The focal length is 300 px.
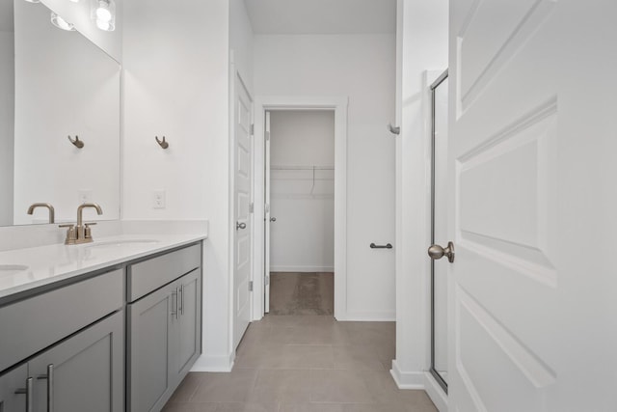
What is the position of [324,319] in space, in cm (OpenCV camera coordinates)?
(15, 108, 287)

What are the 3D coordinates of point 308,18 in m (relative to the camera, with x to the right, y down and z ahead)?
(0.00, -1.68, 2.72)

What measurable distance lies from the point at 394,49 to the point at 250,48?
138cm

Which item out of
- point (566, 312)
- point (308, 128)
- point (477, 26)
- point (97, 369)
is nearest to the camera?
point (566, 312)

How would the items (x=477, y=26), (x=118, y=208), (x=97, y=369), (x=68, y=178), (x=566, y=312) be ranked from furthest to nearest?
(x=118, y=208)
(x=68, y=178)
(x=97, y=369)
(x=477, y=26)
(x=566, y=312)

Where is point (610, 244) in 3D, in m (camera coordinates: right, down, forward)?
(0.31, 0.04, 0.31)

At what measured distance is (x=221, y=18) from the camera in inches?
78.2

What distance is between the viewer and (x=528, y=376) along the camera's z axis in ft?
1.51

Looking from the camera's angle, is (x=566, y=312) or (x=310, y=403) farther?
(x=310, y=403)

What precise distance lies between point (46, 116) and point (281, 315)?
235 centimetres

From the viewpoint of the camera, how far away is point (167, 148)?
201 centimetres

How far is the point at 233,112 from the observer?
208 centimetres

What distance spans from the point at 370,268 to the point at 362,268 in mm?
84

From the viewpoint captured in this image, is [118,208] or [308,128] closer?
[118,208]

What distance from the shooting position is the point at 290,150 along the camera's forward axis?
16.4ft

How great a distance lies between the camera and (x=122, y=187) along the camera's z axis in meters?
2.03

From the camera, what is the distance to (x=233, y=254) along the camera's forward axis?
2098mm

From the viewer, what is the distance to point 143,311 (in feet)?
4.23

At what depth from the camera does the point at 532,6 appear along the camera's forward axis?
0.45m

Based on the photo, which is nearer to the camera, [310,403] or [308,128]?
[310,403]

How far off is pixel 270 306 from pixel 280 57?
2.54m

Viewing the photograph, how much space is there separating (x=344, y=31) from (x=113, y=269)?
9.23ft

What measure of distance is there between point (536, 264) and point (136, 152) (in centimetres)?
222
